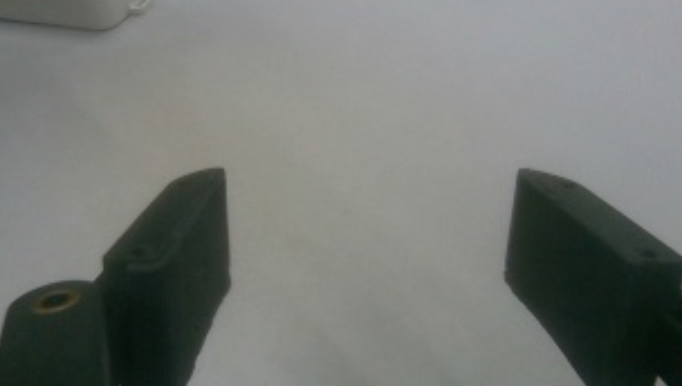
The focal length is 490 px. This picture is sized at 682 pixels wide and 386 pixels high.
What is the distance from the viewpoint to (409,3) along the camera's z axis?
1.065 feet

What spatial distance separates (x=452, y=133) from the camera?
0.25 metres

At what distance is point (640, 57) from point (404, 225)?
0.599ft

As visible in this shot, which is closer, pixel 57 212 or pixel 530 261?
pixel 530 261

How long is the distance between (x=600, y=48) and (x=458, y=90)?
9.4 cm

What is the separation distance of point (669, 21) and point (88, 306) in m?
0.35

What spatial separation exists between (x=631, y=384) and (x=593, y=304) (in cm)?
1.3

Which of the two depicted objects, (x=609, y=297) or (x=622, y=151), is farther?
(x=622, y=151)

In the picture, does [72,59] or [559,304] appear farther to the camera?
[72,59]

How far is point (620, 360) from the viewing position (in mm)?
75

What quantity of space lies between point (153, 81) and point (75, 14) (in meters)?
0.09

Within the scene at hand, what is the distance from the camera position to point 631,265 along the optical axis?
7.1cm

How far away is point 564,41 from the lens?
291mm

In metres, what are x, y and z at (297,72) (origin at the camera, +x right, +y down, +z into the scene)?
(-0.026, -0.071, 0.282)

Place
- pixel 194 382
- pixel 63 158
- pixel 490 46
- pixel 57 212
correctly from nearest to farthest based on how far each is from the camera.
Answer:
pixel 194 382 → pixel 57 212 → pixel 63 158 → pixel 490 46

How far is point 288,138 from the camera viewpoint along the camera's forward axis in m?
0.25

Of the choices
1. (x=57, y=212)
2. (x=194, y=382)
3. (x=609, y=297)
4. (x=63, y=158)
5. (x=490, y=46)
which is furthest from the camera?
(x=490, y=46)

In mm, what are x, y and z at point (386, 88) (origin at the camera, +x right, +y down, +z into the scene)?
(25, -58, 270)

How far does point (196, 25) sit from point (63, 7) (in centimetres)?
8.9

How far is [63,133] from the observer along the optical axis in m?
0.26

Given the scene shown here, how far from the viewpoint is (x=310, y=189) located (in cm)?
22.7

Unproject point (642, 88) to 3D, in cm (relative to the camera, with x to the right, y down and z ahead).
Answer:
(16.1, -5.6, 26.1)

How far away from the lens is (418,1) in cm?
32.5
